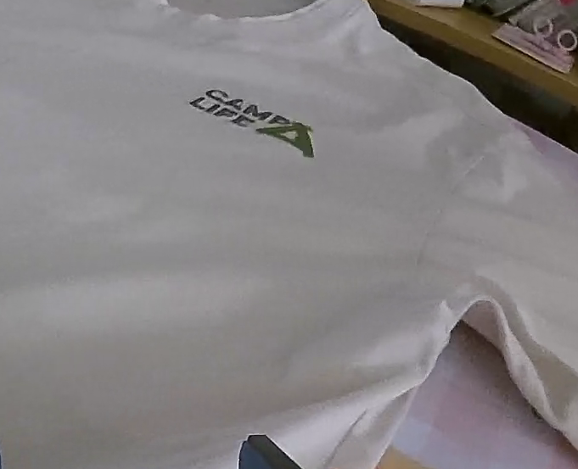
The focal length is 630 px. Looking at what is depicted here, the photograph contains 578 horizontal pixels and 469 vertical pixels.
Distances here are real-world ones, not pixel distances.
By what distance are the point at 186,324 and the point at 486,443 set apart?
0.122 meters

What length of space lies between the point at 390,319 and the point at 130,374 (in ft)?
0.326

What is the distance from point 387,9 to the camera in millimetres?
475

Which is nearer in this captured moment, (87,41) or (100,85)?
(100,85)

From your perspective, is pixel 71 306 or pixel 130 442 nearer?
pixel 130 442

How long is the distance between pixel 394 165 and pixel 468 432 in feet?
0.536

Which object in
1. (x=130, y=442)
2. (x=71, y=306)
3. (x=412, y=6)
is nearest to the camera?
(x=130, y=442)

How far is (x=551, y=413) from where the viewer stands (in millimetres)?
223

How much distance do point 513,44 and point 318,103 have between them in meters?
0.194

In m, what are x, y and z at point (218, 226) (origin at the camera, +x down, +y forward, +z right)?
(-0.004, 0.274, -0.031)

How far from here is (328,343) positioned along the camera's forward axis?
0.236m

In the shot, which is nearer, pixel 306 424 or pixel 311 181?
pixel 306 424

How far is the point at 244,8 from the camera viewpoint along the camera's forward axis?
466 mm

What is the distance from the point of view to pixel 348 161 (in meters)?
0.338

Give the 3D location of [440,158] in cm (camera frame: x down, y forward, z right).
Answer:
(-4.5, 36.4, 9.0)

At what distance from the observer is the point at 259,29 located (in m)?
0.430

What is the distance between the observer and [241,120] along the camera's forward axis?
34.5 centimetres

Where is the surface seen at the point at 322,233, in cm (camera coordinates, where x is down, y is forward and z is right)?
(-0.1, 28.7, 1.5)

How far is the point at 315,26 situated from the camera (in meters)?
0.437

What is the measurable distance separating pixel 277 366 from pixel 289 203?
9.7 centimetres

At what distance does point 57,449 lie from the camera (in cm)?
17.6

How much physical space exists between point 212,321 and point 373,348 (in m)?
0.061

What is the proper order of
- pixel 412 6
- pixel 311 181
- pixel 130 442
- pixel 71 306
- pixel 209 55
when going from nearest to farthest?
pixel 130 442 → pixel 71 306 → pixel 311 181 → pixel 209 55 → pixel 412 6
